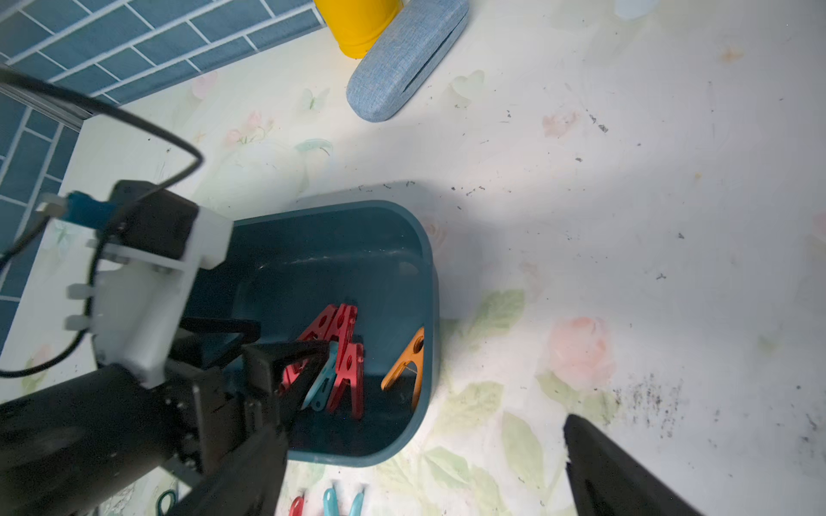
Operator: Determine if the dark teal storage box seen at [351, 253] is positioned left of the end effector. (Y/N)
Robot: Y
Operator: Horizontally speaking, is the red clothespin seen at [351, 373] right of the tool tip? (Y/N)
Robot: N
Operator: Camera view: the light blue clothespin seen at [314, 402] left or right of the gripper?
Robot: That's left.
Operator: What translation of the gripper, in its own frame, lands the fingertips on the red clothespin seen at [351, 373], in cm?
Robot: Measured from the fingertips in the gripper's frame, the red clothespin seen at [351, 373] lies 5.6 cm left, 9.5 cm down and 11.8 cm forward.
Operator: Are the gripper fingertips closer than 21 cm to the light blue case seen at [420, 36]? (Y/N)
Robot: N
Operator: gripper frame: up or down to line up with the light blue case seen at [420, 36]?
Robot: To aim directly at the light blue case seen at [420, 36], the end effector must shift, in its own frame, up.
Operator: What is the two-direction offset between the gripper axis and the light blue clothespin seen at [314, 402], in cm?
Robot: It's 9.3 cm left and 12.7 cm down in the gripper's frame.
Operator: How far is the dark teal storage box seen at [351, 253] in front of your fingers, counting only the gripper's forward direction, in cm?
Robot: Close to 20.1 cm.
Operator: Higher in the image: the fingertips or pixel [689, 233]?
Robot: In the image, pixel [689, 233] appears higher than the fingertips.
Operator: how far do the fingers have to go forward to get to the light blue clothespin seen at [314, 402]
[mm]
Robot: Still 117 mm.
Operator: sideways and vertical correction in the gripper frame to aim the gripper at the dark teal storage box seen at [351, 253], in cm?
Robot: In the gripper frame, pointing the fingers straight at the dark teal storage box seen at [351, 253] calls for a shift of 6.7 cm left and 3.0 cm down.
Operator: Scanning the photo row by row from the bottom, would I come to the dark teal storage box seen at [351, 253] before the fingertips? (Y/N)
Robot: N.
